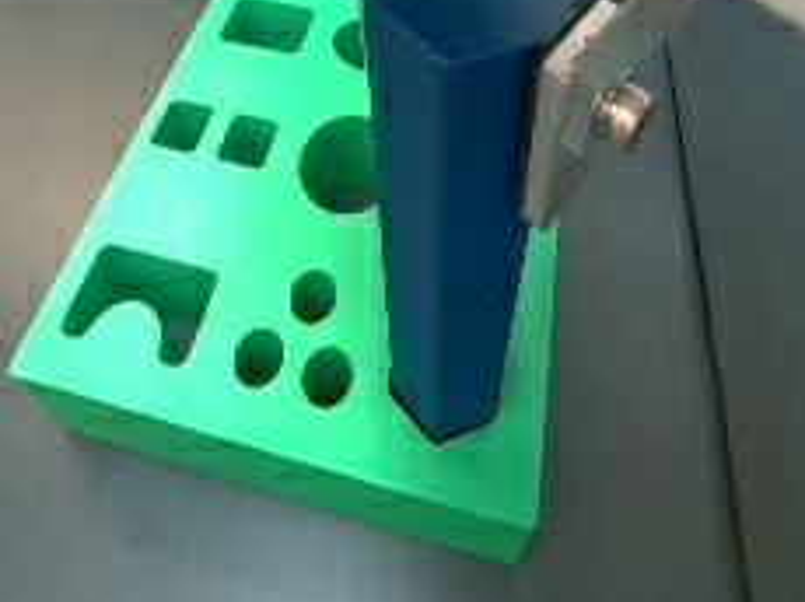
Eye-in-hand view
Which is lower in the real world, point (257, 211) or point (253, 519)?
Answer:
Point (253, 519)
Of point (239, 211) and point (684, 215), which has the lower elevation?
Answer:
Point (684, 215)
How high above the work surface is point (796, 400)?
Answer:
3.4 centimeters
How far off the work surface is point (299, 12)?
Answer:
4.7 centimeters
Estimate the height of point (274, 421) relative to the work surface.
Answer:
5.0 centimeters
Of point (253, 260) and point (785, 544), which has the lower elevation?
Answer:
Point (785, 544)
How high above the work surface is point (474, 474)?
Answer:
5.0 centimeters
